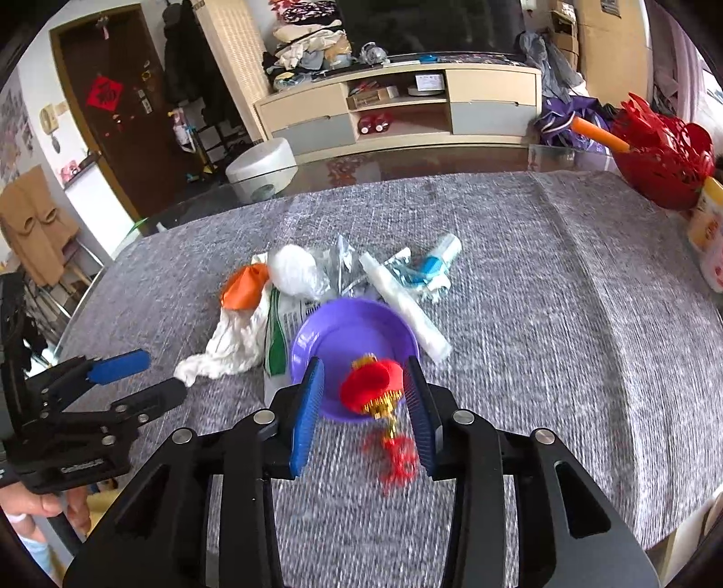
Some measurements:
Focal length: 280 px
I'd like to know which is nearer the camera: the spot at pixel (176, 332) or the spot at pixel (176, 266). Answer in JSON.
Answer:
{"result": "spot at pixel (176, 332)"}
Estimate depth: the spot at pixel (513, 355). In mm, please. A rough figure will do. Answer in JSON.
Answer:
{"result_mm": 159}
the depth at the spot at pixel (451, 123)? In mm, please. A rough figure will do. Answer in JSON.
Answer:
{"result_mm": 1149}
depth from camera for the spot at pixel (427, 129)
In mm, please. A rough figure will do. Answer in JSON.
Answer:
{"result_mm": 1254}
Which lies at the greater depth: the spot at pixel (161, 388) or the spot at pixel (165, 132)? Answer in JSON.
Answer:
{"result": "spot at pixel (165, 132)"}
